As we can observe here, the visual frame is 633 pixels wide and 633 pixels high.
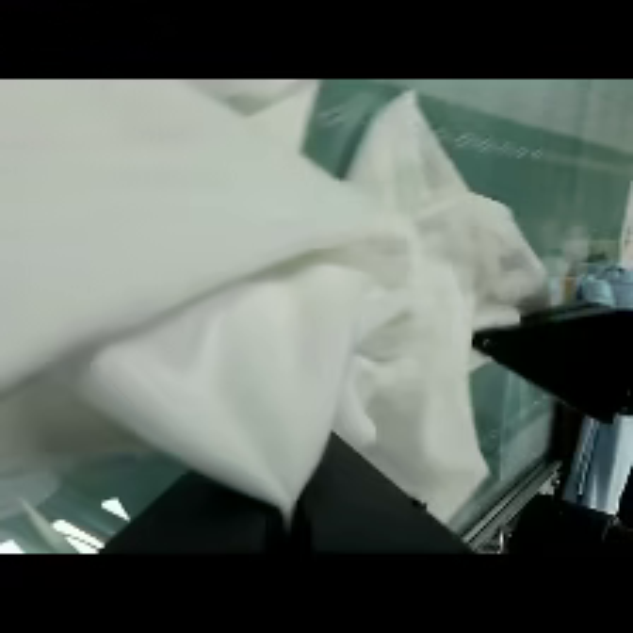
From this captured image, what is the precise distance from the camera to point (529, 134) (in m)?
0.507

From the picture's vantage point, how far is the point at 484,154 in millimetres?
452

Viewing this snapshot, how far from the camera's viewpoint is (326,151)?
31.6 cm

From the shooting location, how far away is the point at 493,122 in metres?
0.455

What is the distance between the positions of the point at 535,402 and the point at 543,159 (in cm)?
22.4

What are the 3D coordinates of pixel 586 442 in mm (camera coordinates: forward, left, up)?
(687, -295, -116)

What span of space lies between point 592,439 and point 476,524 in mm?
205

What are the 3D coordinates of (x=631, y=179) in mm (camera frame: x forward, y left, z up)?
(738, -366, 161)

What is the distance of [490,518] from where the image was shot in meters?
0.576

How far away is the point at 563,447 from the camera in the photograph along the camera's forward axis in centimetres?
70.3

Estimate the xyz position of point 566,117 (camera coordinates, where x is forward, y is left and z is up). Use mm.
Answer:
(560, -224, 174)

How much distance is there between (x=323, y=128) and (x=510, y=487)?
41.9 centimetres

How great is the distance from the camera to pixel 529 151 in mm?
513

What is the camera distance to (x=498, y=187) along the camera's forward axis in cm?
47.9

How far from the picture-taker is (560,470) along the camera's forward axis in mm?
702
